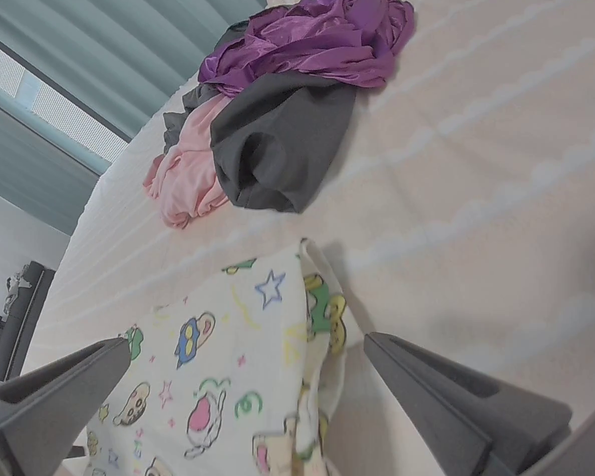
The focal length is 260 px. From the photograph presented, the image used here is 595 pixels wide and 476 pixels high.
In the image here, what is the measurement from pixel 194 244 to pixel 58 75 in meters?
1.83

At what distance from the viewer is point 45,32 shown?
2.461ft

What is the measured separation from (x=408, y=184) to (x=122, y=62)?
1.71 metres

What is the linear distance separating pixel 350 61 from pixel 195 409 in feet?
1.07

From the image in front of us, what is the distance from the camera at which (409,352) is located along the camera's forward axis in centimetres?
7.8

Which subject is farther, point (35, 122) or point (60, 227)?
point (60, 227)

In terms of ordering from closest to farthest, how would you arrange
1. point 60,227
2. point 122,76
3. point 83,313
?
point 83,313, point 122,76, point 60,227

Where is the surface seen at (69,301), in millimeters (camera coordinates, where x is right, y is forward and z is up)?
(-657, 574, -209)

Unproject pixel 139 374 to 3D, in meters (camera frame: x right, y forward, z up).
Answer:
(-0.145, 0.206, -0.137)

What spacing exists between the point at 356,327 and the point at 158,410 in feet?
0.55

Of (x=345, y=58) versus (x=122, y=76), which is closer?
(x=345, y=58)

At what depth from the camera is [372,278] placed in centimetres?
17.2

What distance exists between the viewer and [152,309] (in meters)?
0.30

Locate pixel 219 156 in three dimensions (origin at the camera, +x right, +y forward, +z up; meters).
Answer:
(-0.070, 0.222, 0.074)

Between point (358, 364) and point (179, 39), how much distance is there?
162.3 cm

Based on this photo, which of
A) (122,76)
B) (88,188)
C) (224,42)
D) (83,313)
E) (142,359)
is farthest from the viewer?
(88,188)

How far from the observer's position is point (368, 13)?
239mm

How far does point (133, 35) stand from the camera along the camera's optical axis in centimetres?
97.9

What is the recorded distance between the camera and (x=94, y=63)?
1028mm

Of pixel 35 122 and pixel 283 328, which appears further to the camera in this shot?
pixel 35 122

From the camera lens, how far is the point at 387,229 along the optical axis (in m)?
0.18

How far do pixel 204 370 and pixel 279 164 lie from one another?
15.9 centimetres

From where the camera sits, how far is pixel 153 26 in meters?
0.98
